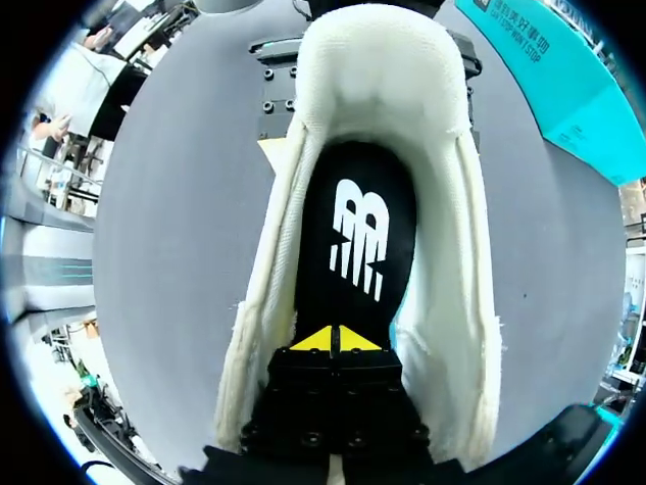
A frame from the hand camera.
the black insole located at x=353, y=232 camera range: 0.105 meters
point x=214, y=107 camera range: 0.175 meters
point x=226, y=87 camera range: 0.177 meters
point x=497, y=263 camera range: 0.122 meters
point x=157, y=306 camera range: 0.168 meters
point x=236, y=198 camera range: 0.158 meters
